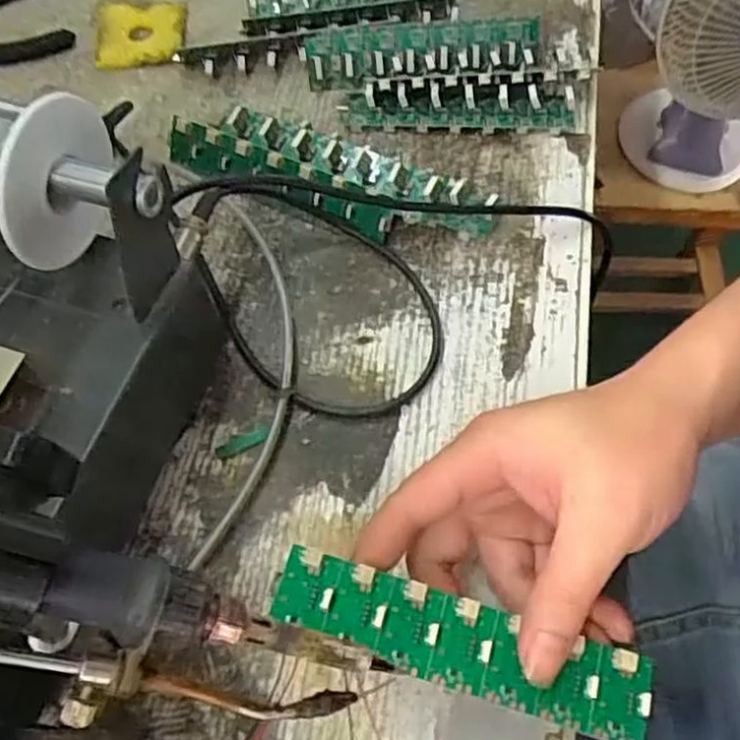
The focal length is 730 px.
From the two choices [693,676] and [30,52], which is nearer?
[693,676]

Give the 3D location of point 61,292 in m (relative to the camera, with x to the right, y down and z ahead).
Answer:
(-0.126, -0.032, 0.302)

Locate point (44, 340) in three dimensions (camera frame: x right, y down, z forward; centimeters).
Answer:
(-12.8, -1.2, 29.1)

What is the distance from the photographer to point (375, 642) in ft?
0.855

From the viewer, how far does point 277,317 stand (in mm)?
375

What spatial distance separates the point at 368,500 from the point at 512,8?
1.130ft

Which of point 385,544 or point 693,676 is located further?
point 693,676

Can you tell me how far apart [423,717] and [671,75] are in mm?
582

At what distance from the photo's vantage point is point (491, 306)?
1.226 ft

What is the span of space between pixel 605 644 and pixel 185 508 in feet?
0.607

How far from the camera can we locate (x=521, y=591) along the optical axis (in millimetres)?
286

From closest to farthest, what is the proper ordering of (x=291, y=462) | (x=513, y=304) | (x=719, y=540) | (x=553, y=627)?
(x=553, y=627) < (x=291, y=462) < (x=513, y=304) < (x=719, y=540)

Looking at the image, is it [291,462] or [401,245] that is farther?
[401,245]

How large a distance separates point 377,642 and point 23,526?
132mm

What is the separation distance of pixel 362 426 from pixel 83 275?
0.457 ft

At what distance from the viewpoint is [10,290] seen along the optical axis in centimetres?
30.1

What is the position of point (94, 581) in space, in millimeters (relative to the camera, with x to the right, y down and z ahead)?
(-68, 53, 186)

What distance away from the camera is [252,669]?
0.984ft

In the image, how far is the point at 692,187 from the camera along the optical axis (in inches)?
30.92

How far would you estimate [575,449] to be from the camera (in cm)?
25.9

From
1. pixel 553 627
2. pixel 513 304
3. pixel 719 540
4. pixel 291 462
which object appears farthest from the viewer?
pixel 719 540

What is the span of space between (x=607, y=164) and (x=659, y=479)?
0.625 m

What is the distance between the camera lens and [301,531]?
1.070 ft
